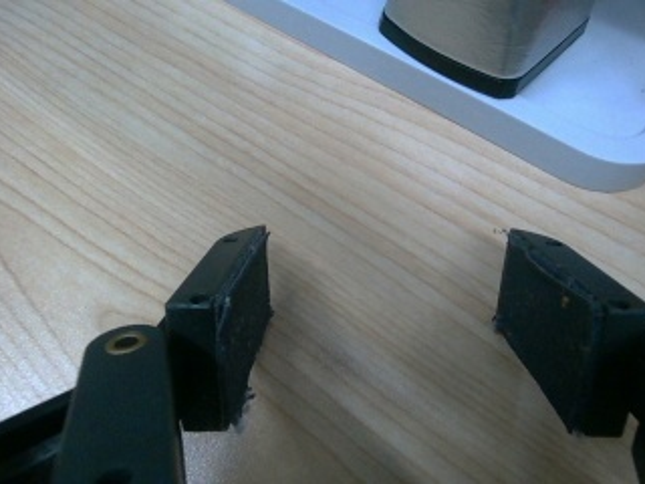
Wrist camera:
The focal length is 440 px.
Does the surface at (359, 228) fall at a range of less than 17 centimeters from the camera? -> Yep.
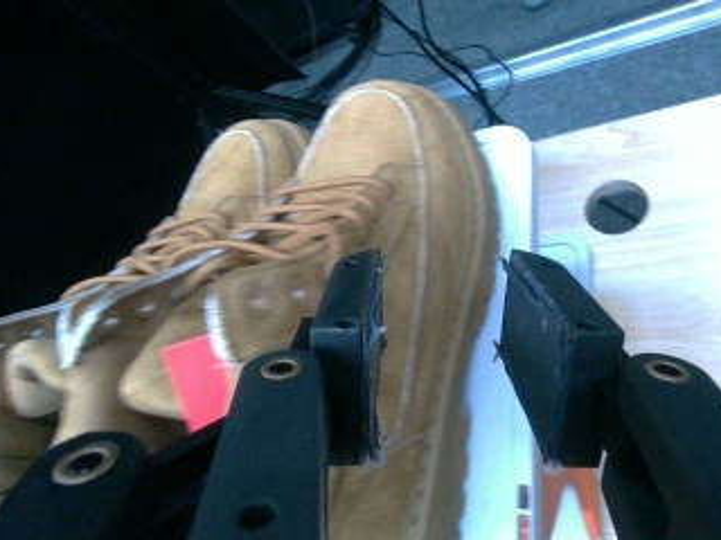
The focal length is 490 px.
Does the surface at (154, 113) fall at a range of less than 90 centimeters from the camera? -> Nope.
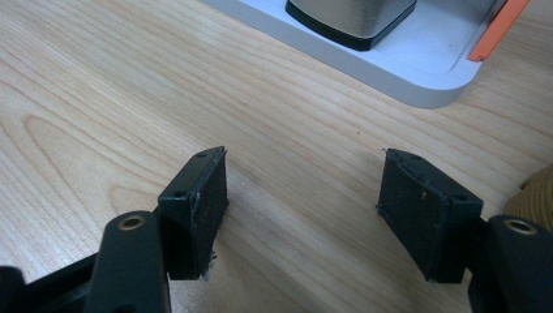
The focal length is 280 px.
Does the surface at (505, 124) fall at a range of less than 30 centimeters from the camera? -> Yep.
